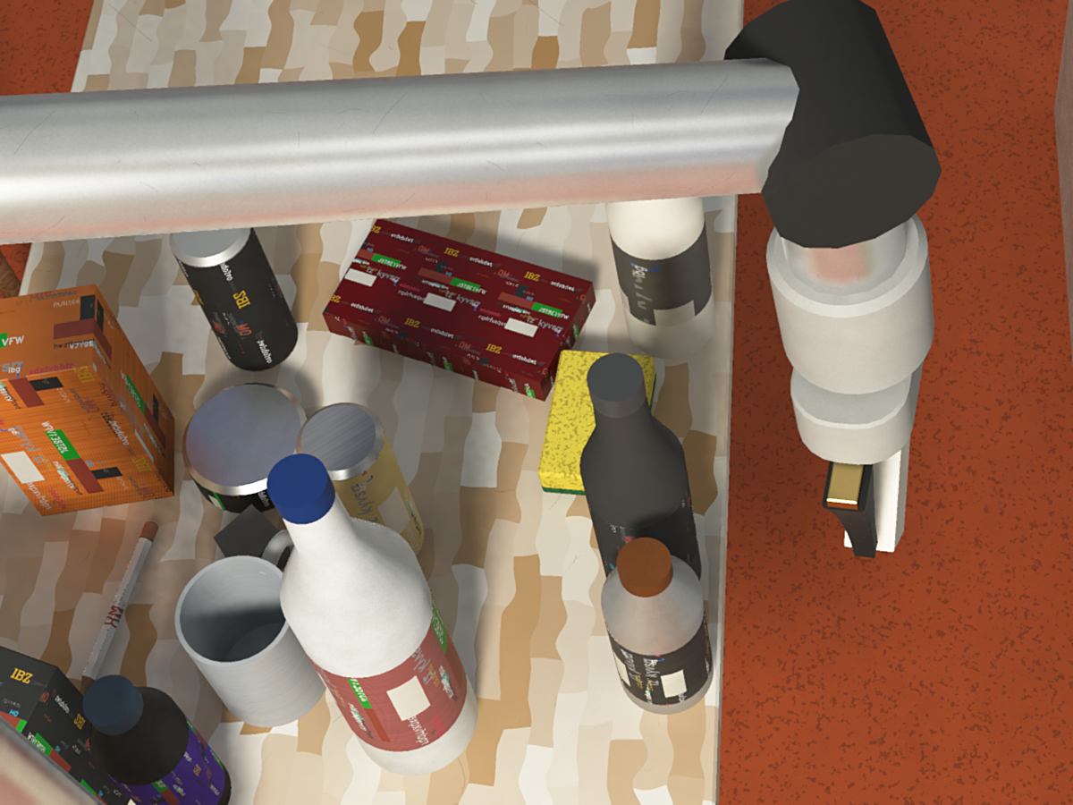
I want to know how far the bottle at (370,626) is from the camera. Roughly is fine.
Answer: Close to 1007 mm.
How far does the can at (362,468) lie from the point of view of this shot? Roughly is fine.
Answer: Approximately 1133 mm.
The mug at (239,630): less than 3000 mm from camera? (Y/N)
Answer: Y
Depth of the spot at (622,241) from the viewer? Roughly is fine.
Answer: Depth: 1197 mm.
